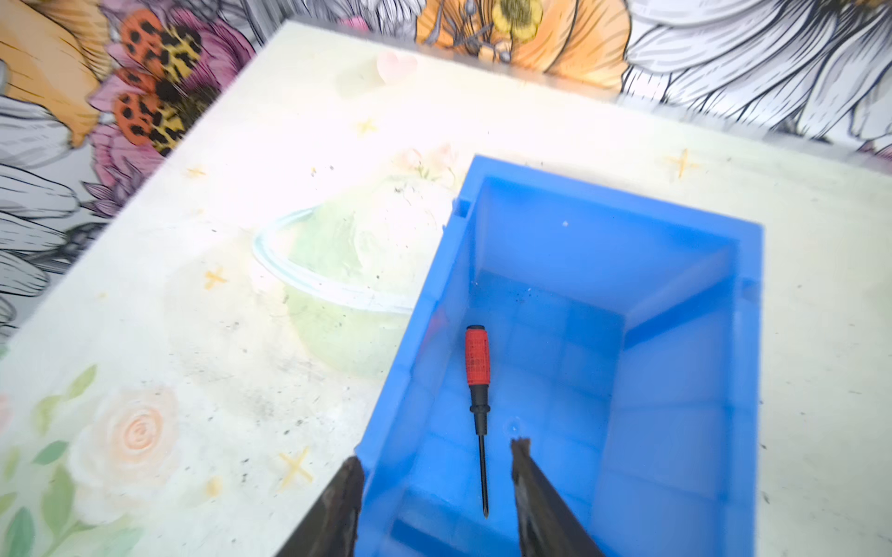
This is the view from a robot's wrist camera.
Q: Is the screwdriver at 475,335 less than 9.5cm from the gripper's fingertips? Answer yes or no.
A: No.
Q: Is the thin dark shaft at 478,436 on the left or right of the gripper as seen in the photo?
A: Right.
Q: hmm, the blue bin at 608,285... left of my hand or right?
A: Right.
